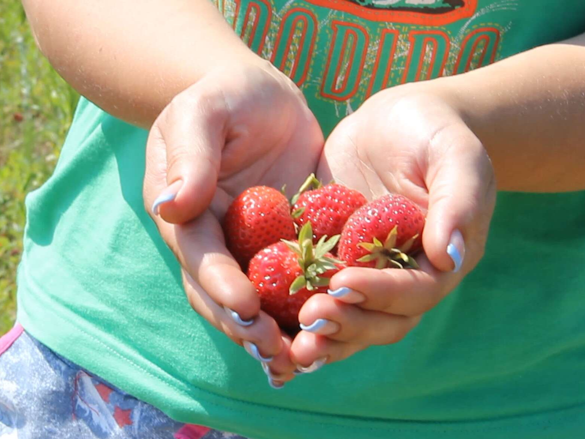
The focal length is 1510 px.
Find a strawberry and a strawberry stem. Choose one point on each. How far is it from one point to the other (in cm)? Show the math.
Strawberry: at (293, 275), depth ≈ 67.5 cm
Strawberry stem: at (312, 259), depth ≈ 68.5 cm
Offset across the image ≈ 1.1 cm
Depth offset = 68.5 − 67.5 = 1.0 cm
Straight-line distance = √(offset across the image² + depth offset²) = √(1.1² + 1.0²) = 1.5 cm
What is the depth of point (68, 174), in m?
0.83
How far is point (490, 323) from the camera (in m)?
0.77
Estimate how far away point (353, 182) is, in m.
0.74
